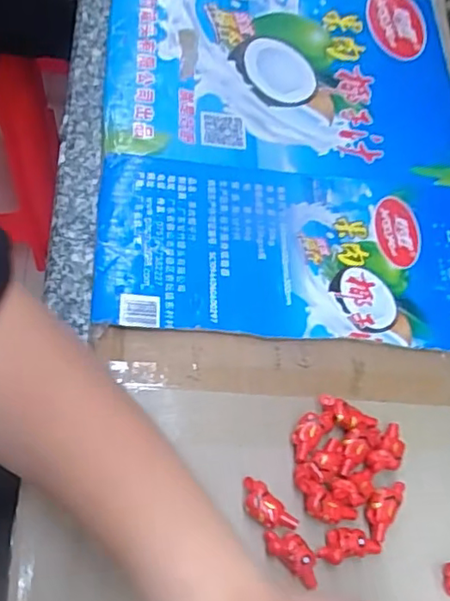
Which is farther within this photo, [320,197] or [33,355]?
[320,197]

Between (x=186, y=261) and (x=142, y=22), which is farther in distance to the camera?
(x=142, y=22)

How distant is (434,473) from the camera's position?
36.6 cm

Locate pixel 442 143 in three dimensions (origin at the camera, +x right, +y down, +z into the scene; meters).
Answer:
(0.171, -0.120, 0.518)

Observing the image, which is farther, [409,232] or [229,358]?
[409,232]

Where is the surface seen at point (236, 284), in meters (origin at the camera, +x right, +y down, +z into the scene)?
(0.006, -0.009, 0.409)

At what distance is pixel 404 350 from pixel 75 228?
24.7cm

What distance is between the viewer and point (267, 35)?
0.560m

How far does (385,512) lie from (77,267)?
0.841 ft

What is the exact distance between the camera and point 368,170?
19.39 inches

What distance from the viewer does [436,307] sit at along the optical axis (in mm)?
433

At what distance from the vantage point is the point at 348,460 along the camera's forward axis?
34.6 cm

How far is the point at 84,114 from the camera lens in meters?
0.482

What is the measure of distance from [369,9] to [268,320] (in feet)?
1.171

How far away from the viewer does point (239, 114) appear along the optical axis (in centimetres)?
49.7

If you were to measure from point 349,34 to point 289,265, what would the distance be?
269mm

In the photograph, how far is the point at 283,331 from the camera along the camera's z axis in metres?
0.395

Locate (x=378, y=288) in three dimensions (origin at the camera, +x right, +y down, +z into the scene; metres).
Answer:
(0.107, -0.005, 0.432)

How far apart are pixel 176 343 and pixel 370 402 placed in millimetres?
132

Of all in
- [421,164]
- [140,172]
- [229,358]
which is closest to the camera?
[229,358]

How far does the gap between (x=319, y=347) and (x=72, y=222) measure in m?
0.197

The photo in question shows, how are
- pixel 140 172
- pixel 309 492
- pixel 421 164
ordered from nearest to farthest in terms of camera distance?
pixel 309 492, pixel 140 172, pixel 421 164

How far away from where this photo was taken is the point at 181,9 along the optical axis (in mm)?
562
